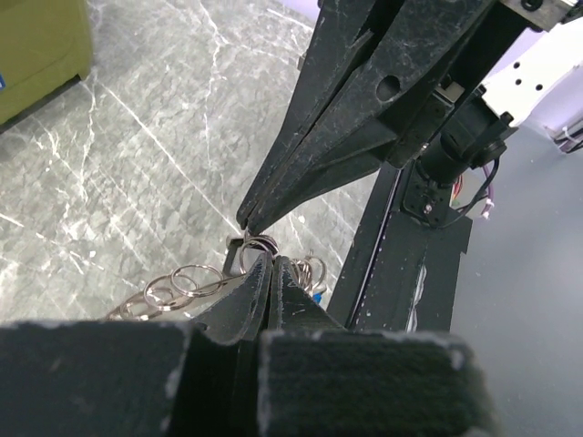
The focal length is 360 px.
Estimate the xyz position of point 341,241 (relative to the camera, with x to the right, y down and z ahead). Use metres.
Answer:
(0.066, 0.027, 0.465)

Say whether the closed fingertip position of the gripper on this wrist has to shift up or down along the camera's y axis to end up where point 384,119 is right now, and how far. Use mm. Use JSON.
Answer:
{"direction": "up", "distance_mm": 62}

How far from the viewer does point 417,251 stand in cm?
48.4

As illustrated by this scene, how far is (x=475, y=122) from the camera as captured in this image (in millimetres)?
439

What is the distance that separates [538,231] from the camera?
0.567 metres

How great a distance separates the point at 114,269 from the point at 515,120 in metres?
0.482

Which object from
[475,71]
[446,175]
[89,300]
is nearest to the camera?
[475,71]

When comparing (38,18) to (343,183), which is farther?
(38,18)

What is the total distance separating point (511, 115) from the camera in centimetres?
41.4

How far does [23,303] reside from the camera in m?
0.338

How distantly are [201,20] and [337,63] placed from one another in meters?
0.585

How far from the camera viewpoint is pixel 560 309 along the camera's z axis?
502 millimetres

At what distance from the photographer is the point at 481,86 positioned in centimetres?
42.8

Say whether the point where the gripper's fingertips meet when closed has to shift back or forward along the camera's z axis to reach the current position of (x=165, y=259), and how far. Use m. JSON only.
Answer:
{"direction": "forward", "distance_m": 0.245}

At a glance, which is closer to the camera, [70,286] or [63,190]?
[70,286]

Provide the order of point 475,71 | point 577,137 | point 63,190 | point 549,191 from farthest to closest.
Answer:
point 577,137
point 549,191
point 63,190
point 475,71

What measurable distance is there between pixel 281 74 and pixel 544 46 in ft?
1.189

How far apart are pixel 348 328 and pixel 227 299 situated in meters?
0.343

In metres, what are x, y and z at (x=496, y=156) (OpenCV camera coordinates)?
(0.262, -0.082, 0.451)

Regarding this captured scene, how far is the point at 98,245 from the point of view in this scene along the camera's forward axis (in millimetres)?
382

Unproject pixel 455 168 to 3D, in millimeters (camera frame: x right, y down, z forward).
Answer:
(237, -74, 509)

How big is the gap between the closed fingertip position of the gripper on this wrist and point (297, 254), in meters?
0.291

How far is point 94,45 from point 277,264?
549 mm

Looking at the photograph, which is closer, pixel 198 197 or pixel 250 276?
pixel 250 276

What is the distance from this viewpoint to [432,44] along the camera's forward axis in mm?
108

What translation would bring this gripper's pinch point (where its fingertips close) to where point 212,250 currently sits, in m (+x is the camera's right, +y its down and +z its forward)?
(-0.084, 0.017, 0.264)

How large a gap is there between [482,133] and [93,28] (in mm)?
571
